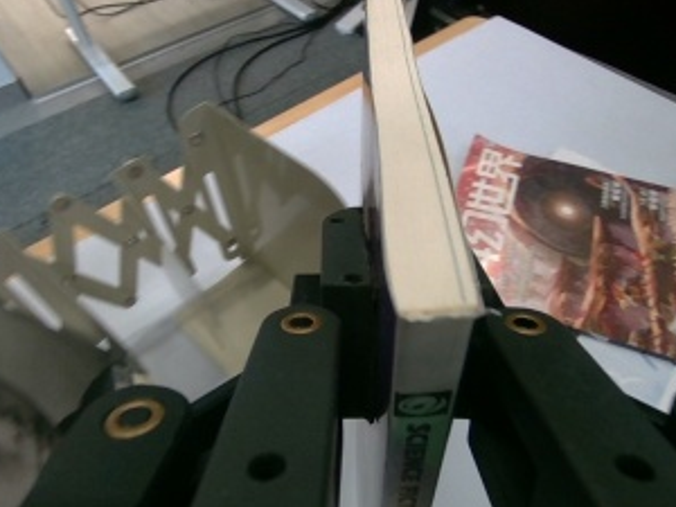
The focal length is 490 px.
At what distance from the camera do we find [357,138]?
1.784ft

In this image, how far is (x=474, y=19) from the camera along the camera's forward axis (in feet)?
2.354

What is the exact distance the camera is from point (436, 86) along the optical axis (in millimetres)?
598

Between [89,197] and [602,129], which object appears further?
[89,197]

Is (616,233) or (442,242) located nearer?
(442,242)

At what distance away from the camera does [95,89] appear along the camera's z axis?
169.9 centimetres

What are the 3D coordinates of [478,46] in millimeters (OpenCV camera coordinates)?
(189, -278, 649)

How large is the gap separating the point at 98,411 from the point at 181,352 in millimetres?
353

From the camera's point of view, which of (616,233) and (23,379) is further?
(616,233)

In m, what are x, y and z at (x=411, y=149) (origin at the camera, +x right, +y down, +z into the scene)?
(0.012, -0.017, 0.078)

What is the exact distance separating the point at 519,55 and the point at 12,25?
209.4cm

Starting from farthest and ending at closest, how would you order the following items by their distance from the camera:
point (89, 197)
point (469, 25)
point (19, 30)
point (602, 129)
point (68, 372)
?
point (19, 30) > point (89, 197) > point (469, 25) > point (602, 129) > point (68, 372)

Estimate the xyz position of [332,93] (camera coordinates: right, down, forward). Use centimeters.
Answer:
(-0.7, -20.3, 62.2)

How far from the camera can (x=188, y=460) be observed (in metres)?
0.061

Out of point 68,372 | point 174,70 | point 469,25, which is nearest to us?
point 68,372

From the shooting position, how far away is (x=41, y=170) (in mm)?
1471

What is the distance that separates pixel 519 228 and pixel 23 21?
89.10 inches

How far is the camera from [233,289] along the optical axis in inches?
16.88

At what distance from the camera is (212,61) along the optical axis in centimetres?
180.4

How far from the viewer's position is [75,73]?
1.747 metres

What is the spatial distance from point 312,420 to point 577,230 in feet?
1.425

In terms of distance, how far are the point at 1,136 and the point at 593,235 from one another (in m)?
1.754

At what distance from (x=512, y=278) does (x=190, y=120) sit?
276mm
